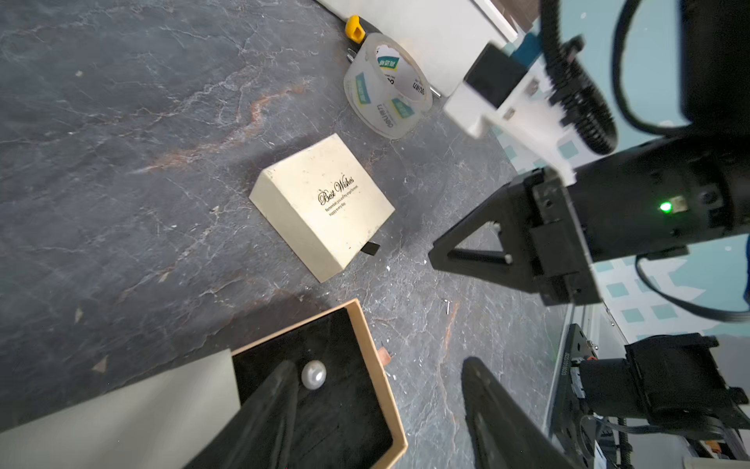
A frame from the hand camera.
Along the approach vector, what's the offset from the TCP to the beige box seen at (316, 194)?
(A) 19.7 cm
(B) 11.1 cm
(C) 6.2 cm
B

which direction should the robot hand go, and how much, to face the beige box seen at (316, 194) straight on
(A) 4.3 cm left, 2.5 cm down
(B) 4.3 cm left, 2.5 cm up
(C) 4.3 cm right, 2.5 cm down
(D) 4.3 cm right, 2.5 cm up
B

